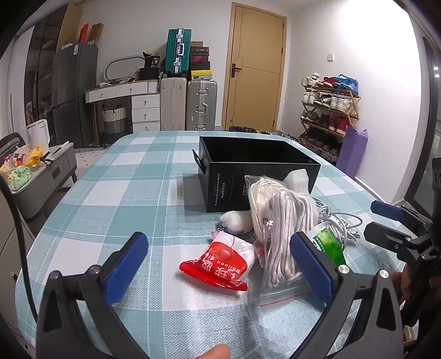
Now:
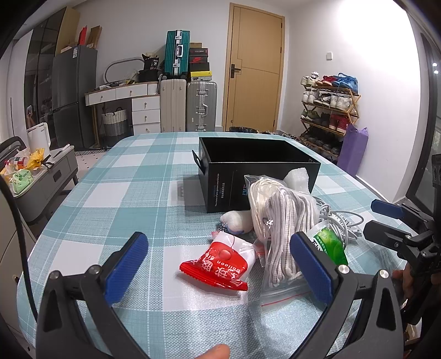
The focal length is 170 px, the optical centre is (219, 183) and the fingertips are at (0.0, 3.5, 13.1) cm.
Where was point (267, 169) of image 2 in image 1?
[267, 170]
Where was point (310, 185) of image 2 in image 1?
[310, 186]
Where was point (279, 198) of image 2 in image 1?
[279, 199]
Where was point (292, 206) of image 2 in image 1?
[292, 207]
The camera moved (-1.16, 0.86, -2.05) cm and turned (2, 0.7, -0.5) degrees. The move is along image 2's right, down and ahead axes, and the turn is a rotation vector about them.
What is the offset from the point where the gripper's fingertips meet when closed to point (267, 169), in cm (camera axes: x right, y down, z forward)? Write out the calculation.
In image 1: (267, 170)
Lens distortion: small
Corrected for the turn = (267, 170) rotated by (-2, -0.7, 0.5) degrees = (265, 176)
Shift in y = 176 - 169 = 7 px, too small to triangulate
Depth ≈ 21.2 cm
Right of the camera = (x - centre x) · depth / focal length = (267 - 219) · 21.2 / 170 = 6.0 cm
Down from the camera = (y - centre y) · depth / focal length = (169 - 183) · 21.2 / 170 = -1.7 cm
Offset = (right, down, depth) - fingertips = (6.0, -1.7, 21.2) - (0.0, 3.5, 13.1) = (6.0, -5.2, 8.1) cm
Would the fingertips close on that exact spot? no
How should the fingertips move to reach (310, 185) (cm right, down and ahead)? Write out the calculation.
In image 1: (310, 186)
Lens distortion: too large to triangulate
Depth ≈ 24.6 cm
Right of the camera ≈ 14.7 cm
Down from the camera ≈ 0.3 cm
Offset = (right, down, depth) - fingertips = (14.7, 0.3, 24.6) - (0.0, 3.5, 13.1) = (14.7, -3.2, 11.5) cm
Would the fingertips close on that exact spot? no
